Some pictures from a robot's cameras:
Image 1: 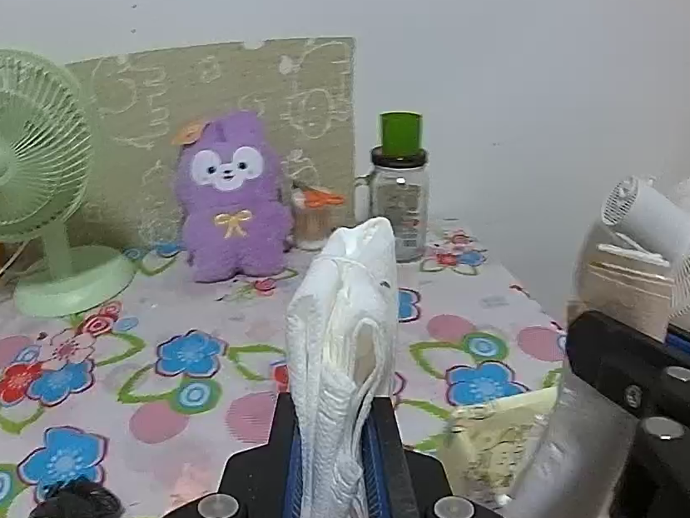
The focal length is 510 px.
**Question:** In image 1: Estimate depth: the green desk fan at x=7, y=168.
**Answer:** Around 43.7cm.

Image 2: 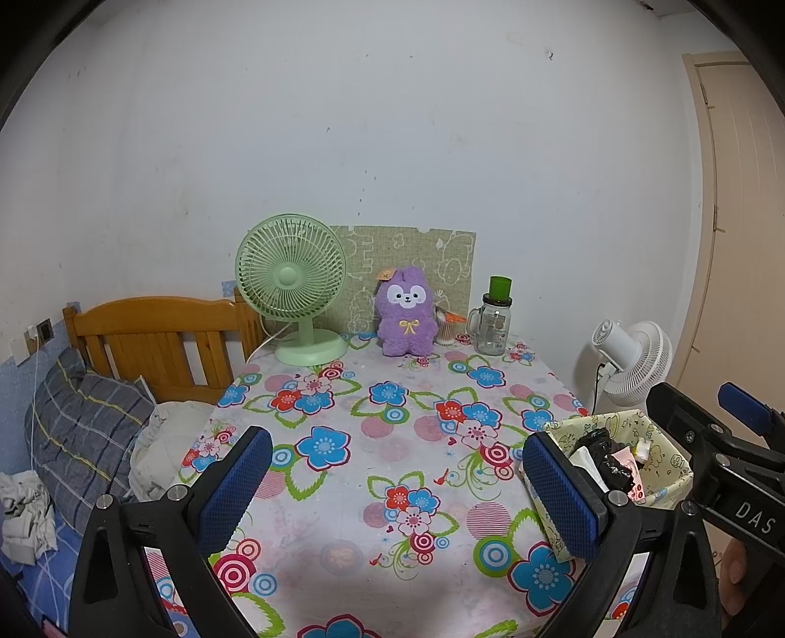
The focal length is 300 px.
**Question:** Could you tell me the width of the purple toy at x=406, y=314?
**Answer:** Something like 13.9cm.

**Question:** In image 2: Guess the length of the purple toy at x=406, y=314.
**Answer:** Around 22.0cm, longest side.

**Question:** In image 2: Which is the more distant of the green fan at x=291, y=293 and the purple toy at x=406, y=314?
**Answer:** The purple toy sits farther back.

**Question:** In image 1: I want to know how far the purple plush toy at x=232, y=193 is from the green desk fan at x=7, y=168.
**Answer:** 27.3cm or so.

